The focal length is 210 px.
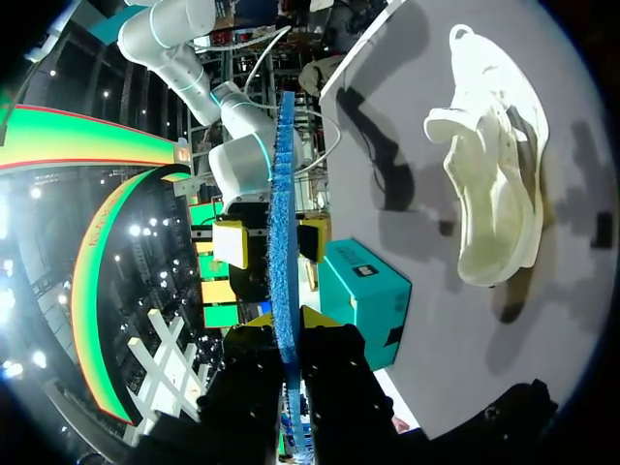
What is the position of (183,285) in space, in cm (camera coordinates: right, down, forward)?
(-419.0, 194.6, 625.3)

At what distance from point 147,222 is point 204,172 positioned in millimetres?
4496

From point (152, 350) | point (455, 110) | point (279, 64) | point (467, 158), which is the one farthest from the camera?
point (152, 350)

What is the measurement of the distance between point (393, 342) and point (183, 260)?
7.498 metres

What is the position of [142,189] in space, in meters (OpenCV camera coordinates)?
(-4.560, -1.185, 4.519)

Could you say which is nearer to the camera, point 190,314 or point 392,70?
point 392,70

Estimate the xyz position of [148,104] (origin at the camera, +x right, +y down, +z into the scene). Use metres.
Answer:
(-4.764, -3.945, 4.110)

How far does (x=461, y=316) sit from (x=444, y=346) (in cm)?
8.8

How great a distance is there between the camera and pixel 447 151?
25.1 centimetres

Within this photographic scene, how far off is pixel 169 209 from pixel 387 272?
7127mm

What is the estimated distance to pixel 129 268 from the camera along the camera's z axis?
13.077ft

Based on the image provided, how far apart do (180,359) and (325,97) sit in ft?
23.696

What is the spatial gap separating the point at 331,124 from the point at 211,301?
7542 millimetres

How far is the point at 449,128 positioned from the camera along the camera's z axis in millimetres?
113

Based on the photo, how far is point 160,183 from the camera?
5324mm

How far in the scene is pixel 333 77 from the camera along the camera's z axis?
2.062ft

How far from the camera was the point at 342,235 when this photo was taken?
33.50 inches

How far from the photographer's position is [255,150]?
0.324 meters

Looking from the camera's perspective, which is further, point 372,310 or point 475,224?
point 372,310

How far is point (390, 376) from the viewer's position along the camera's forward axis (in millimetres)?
480

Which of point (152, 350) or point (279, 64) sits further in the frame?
point (152, 350)

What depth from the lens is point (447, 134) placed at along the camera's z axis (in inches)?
4.74

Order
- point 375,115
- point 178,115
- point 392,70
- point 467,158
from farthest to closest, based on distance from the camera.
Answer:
1. point 178,115
2. point 375,115
3. point 392,70
4. point 467,158
